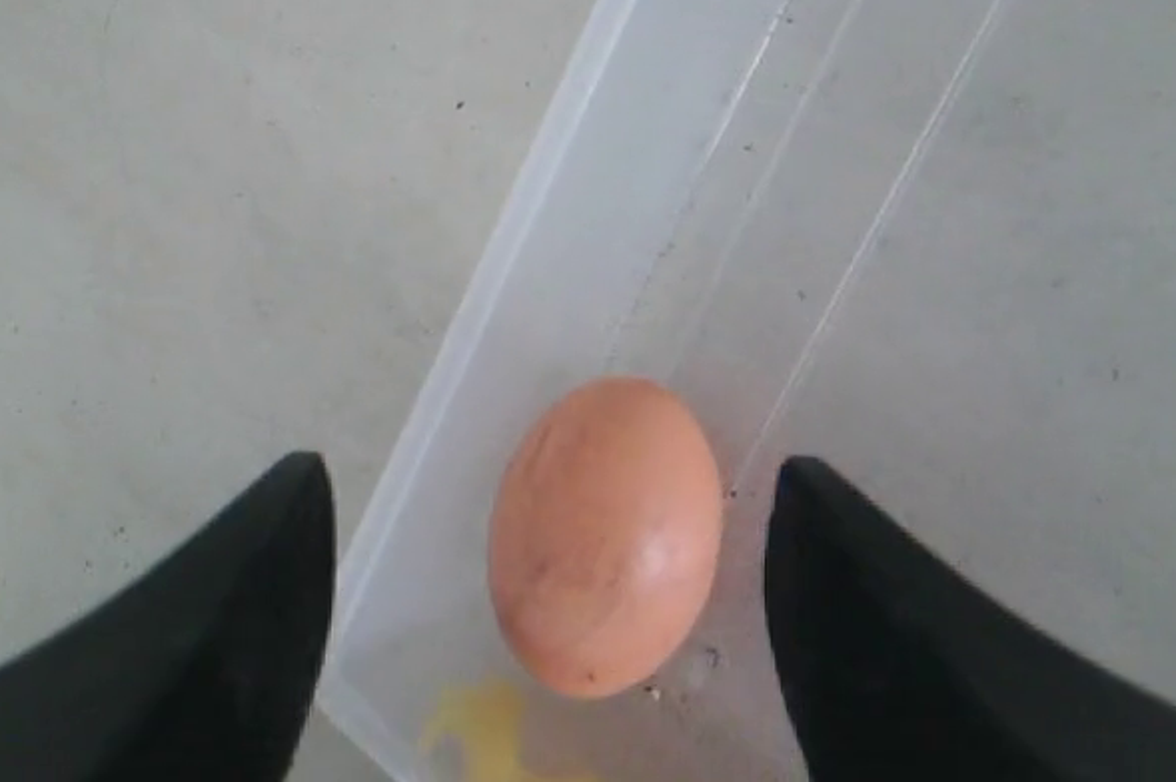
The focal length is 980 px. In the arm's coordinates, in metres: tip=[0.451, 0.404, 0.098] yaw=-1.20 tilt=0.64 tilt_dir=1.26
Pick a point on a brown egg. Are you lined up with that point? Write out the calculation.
Brown egg: at (607, 517)
Going straight down, the gripper lands at: (723, 457)
Offset right in the picture ≈ -0.017 m
Offset up in the picture ≈ -0.011 m
Picture right, in the arm's axes = (cos(yaw), sin(yaw)) = (cos(-1.20), sin(-1.20)) = (0.362, -0.932)
Picture up, in the arm's axes = (-sin(yaw), cos(yaw)) = (0.932, 0.362)
Move = offset right * picture right + offset up * picture up = -0.017 * (0.362, -0.932) + (-0.011) * (0.932, 0.362) = (-0.016, 0.012) m
Target = tip + move = (0.451, 0.404) + (-0.016, 0.012) = (0.435, 0.416) m
Distance to move = sqrt((-0.016)^2 + 0.012^2) = 0.02000 m
Lined up (within 0.02 m)? 0.02000 >= 0.02, so no
